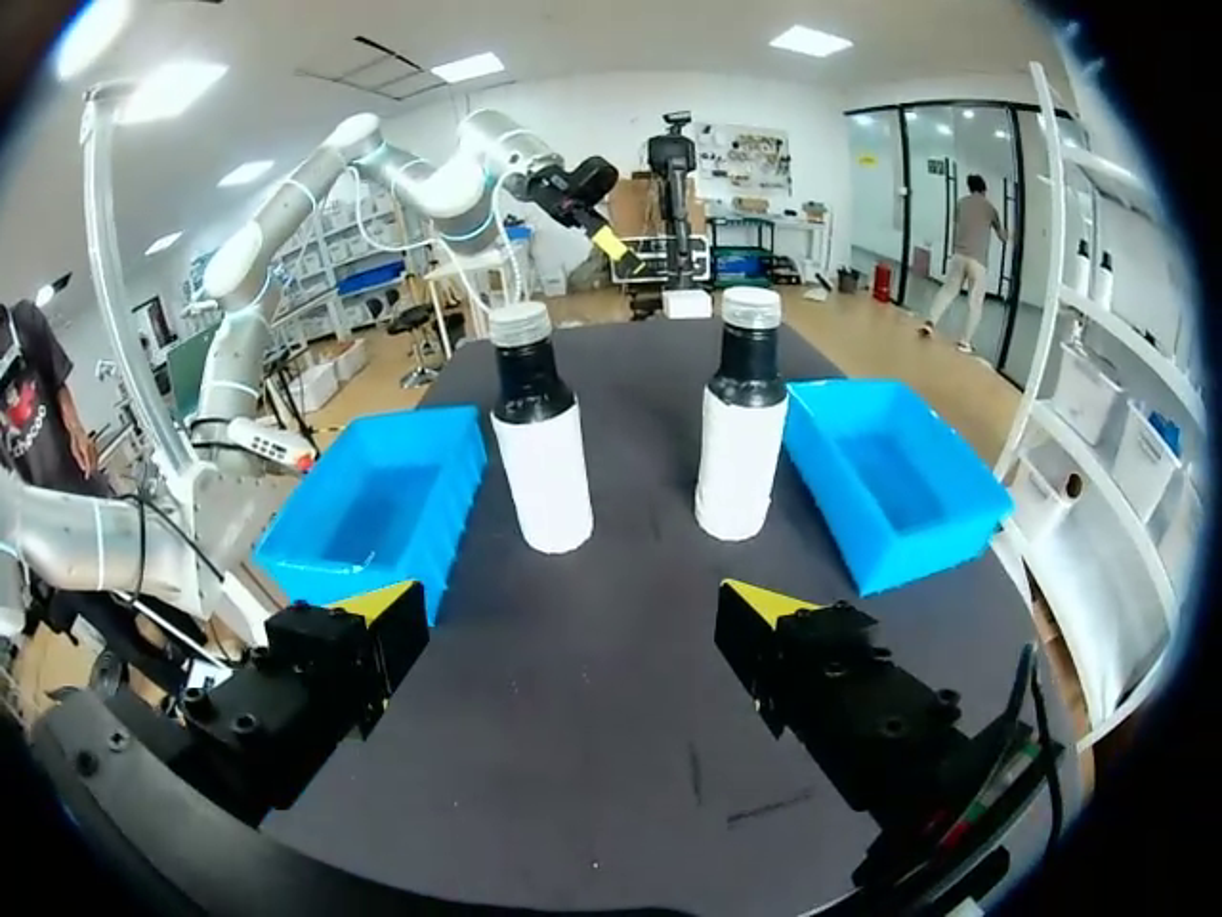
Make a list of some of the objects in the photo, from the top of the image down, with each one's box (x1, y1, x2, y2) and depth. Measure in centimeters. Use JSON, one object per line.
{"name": "cardboard box", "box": [607, 178, 706, 237], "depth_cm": 348.5}
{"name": "cardboard box", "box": [733, 197, 769, 214], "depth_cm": 373.6}
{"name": "blue plastic bin", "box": [336, 260, 405, 294], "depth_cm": 366.2}
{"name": "red fire extinguisher", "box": [873, 264, 892, 304], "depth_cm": 323.2}
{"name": "white storage bin", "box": [540, 271, 567, 298], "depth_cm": 405.8}
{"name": "black and white bottle", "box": [695, 287, 789, 541], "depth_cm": 25.4}
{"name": "black and white bottle", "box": [489, 302, 594, 554], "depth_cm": 26.2}
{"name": "black stool", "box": [388, 306, 437, 388], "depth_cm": 248.4}
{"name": "white storage bin", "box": [334, 340, 369, 382], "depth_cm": 290.7}
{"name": "white storage bin", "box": [290, 361, 338, 413], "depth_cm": 246.3}
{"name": "blue plastic bin", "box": [785, 380, 1014, 596], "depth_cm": 31.7}
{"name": "blue plastic bin", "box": [254, 407, 487, 625], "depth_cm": 40.0}

